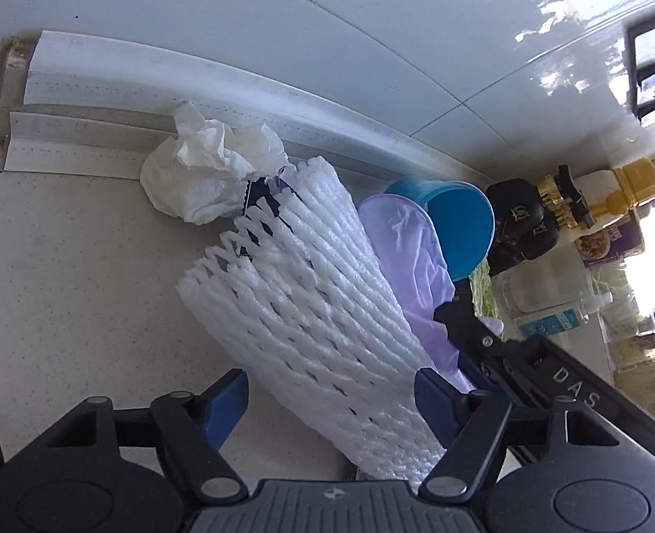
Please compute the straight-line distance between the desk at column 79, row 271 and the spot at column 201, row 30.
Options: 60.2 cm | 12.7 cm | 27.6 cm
12.7 cm
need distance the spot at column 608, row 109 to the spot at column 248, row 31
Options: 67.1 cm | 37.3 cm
37.3 cm
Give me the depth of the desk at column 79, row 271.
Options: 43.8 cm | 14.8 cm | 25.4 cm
14.8 cm
